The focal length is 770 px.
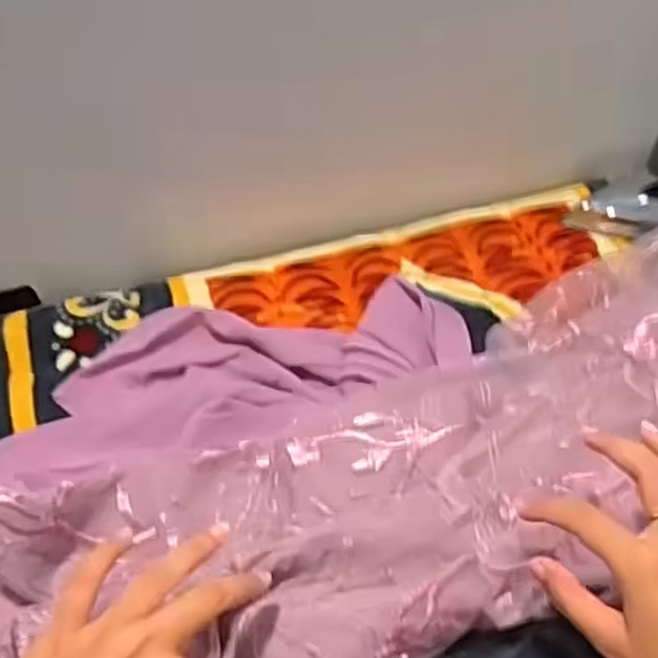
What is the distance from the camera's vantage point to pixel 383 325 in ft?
1.806

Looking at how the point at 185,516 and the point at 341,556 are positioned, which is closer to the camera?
the point at 341,556

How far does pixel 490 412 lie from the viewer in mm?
485

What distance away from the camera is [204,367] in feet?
1.806

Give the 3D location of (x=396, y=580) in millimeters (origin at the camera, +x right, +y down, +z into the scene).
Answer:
(38, 141, 412)

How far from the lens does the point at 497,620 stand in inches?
16.01

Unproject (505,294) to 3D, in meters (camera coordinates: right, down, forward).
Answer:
(0.139, -0.025, 0.598)

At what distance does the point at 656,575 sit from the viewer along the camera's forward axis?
1.034 feet

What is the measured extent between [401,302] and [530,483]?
0.166 metres

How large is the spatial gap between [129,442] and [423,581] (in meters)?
0.211

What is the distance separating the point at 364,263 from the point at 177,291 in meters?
0.147

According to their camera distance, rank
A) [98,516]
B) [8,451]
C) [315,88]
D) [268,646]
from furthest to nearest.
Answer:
[315,88] → [8,451] → [98,516] → [268,646]

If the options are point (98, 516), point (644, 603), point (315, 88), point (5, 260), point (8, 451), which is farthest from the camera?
point (315, 88)

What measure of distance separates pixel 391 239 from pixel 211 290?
15.4 centimetres

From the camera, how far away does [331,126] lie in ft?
2.328

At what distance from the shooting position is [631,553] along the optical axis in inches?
12.74

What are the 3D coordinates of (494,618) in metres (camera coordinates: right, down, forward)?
(0.093, 0.162, 0.406)

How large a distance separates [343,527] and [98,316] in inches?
10.78

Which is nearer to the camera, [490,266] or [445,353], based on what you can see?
[445,353]

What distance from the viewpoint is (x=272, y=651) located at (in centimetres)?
39.8

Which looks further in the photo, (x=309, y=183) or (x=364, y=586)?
(x=309, y=183)

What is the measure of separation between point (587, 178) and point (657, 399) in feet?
0.934

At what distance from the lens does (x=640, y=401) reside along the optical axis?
1.590 ft
